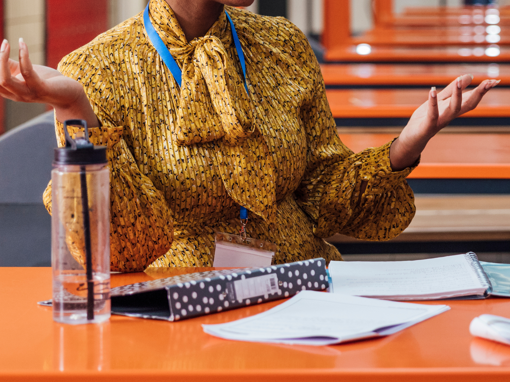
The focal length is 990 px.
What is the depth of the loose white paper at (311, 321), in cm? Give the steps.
Opposite edges: (202, 325), (448, 307)
Real size ≈ 29.0 cm
Size in pixels = √((448 - 202)² + (325 - 307)²) = 247 px
Distance = focal length × real size / size in pixels = 990 × 29.0 / 247 = 116.2 cm
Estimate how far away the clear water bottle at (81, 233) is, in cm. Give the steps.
Opposite edges: (78, 119), (79, 323)
Real size ≈ 24.8 cm
Size in pixels = √((79 - 78)² + (323 - 119)²) = 204 px
Distance = focal length × real size / size in pixels = 990 × 24.8 / 204 = 120.4 cm
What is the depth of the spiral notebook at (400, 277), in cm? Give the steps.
Opposite edges: (330, 282), (486, 276)
Real size ≈ 21.9 cm
Size in pixels = √((486 - 330)² + (282 - 276)²) = 156 px
Distance = focal length × real size / size in pixels = 990 × 21.9 / 156 = 139.0 cm
